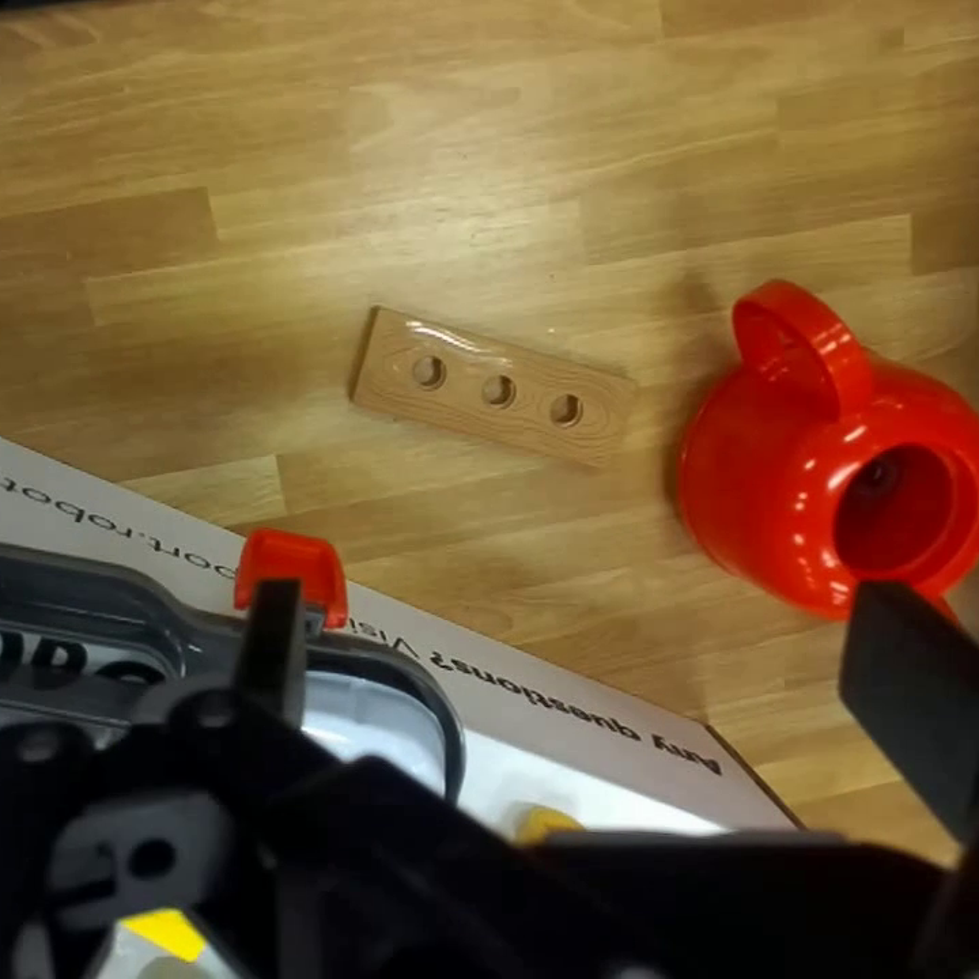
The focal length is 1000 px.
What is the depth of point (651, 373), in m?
0.42
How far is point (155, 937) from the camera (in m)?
0.28
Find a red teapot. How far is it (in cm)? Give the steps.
Position in the image: (800, 475)
Opposite edges: (708, 390), (971, 568)
Span in the image = sqrt((971 - 708)**2 + (568 - 390)**2) = 318 px
Physical span ~ 12.0 cm
Distance = focal length * physical span / span in the image = 1000 * 12.0 / 318 = 37.7 cm
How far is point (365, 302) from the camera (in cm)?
39.7
